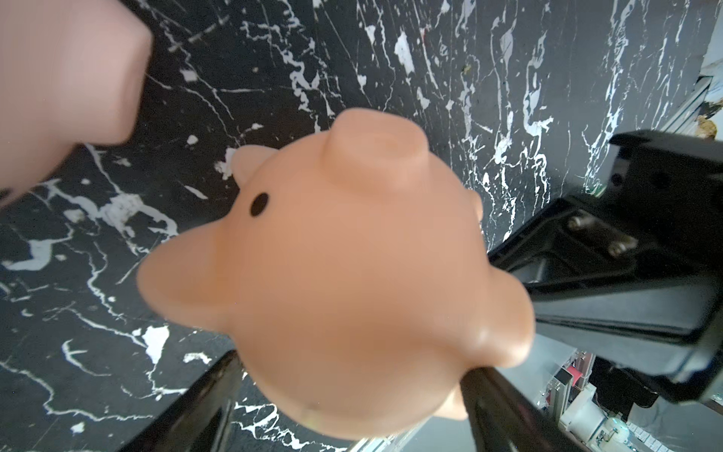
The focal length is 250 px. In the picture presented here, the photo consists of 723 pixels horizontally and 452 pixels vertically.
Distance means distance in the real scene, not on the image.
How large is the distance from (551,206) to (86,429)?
26.9cm

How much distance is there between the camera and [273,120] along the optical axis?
0.125m

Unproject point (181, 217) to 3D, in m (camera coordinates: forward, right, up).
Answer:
(0.120, -0.081, 0.002)

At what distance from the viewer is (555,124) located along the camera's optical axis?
246mm

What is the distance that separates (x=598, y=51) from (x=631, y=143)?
0.209 m

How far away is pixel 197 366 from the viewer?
0.152 metres

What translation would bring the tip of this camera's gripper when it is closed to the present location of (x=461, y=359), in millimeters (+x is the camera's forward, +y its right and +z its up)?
(-21, 32, 12)

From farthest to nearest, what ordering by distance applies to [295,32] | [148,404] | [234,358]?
1. [148,404]
2. [295,32]
3. [234,358]

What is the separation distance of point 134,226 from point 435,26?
0.607 feet

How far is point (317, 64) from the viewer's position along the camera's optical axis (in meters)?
0.125

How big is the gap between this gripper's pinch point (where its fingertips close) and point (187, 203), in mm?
100

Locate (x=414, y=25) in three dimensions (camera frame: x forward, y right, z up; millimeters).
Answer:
(142, 34, 103)

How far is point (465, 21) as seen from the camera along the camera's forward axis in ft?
0.514

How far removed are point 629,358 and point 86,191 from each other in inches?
8.80

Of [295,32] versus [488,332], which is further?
[295,32]

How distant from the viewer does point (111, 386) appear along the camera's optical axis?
0.433 ft

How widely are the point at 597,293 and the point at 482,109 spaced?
5.65 inches

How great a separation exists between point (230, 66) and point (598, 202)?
7.19 inches

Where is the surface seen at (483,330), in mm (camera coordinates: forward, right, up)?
(74, 38, -30)

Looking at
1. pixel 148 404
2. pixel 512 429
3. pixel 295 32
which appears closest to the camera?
pixel 512 429

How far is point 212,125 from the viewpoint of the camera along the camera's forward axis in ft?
0.371

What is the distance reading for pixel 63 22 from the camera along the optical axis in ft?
0.141

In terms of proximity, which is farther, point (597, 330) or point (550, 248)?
point (550, 248)

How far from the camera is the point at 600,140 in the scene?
307 millimetres

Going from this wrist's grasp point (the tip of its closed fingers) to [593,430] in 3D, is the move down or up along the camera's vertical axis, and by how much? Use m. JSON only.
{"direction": "down", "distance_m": 0.598}

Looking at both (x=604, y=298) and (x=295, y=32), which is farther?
(x=295, y=32)

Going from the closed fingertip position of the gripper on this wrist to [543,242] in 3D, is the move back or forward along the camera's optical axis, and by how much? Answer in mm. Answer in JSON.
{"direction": "forward", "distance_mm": 31}
